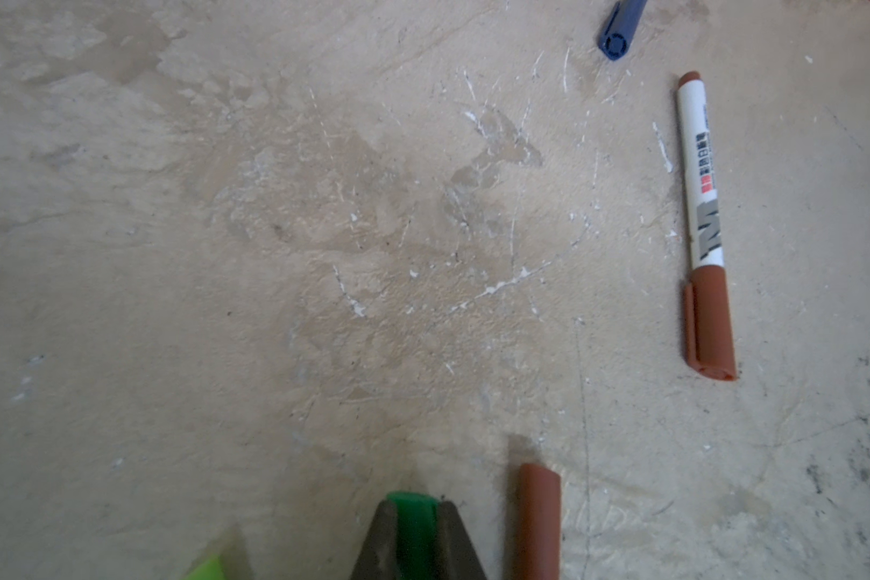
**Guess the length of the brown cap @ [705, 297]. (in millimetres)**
41

